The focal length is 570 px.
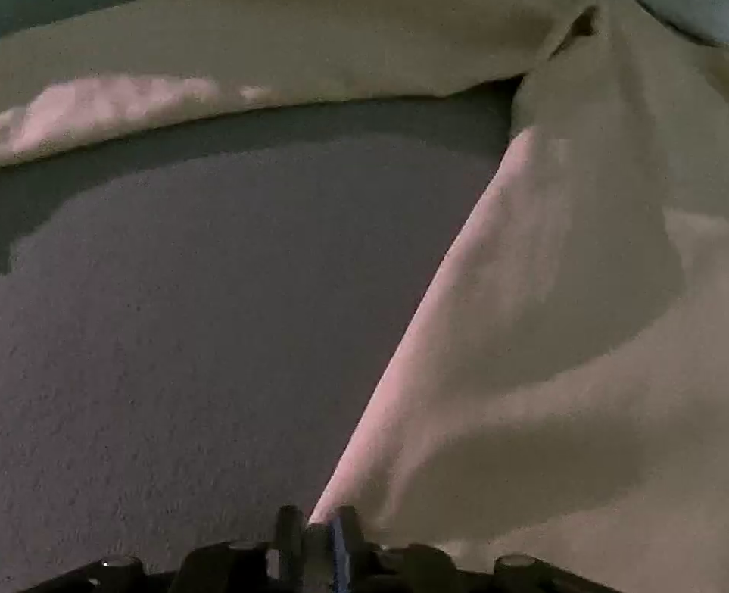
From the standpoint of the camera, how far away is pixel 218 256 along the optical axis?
0.654ft

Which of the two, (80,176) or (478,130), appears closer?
(80,176)

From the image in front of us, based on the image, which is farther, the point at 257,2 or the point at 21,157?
the point at 257,2

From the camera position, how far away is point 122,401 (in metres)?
0.168

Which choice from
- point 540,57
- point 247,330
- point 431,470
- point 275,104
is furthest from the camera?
point 540,57

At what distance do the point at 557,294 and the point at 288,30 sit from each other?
0.573 ft

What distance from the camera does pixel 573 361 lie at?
0.182m

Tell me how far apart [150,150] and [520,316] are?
15.4 cm

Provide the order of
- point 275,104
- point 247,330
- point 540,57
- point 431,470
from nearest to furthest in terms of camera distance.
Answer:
1. point 431,470
2. point 247,330
3. point 275,104
4. point 540,57

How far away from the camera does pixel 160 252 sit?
0.195m

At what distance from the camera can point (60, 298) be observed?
0.178m

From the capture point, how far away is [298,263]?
8.12 inches

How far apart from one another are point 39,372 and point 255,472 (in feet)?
0.261

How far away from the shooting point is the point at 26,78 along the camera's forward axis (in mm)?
210

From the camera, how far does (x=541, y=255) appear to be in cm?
19.8

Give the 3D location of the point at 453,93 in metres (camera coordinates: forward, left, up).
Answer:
(0.267, -0.045, 0.101)

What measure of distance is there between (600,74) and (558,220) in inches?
5.76

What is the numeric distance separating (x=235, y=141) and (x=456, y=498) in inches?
6.36

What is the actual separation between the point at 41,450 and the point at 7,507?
0.022 metres

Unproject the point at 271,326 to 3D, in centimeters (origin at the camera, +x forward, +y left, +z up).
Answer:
(19.3, 3.2, -1.0)

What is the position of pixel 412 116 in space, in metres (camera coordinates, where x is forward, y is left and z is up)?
(0.256, -0.023, 0.084)

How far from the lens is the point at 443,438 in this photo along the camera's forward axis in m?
0.155
